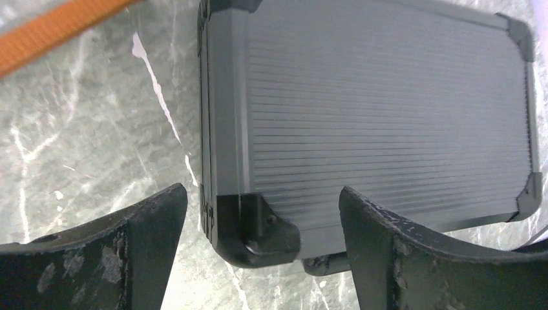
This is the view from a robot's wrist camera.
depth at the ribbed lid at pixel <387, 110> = 21.6 cm
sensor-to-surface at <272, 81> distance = 18.1 cm
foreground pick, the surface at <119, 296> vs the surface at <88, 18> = The surface at <119, 296>
